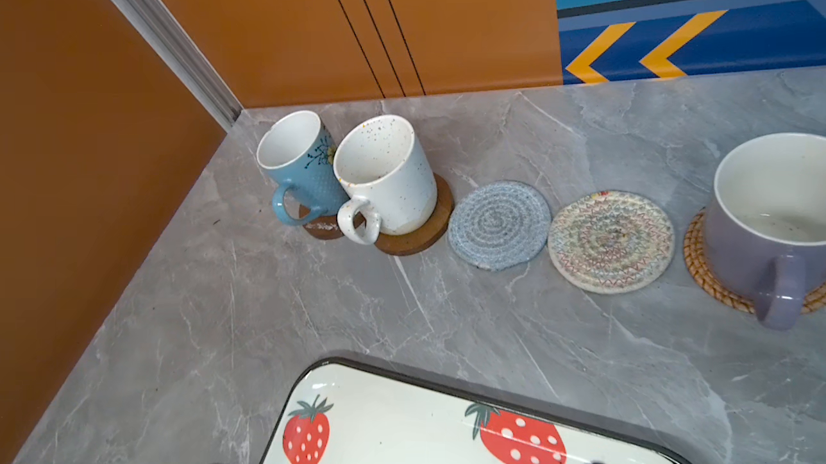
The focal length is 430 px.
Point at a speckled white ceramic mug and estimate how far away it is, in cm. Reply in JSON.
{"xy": [402, 210], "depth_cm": 44.1}
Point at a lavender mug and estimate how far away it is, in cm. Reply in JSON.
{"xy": [800, 191], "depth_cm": 31.7}
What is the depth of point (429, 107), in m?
0.611
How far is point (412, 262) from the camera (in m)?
0.478
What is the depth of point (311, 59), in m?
0.684
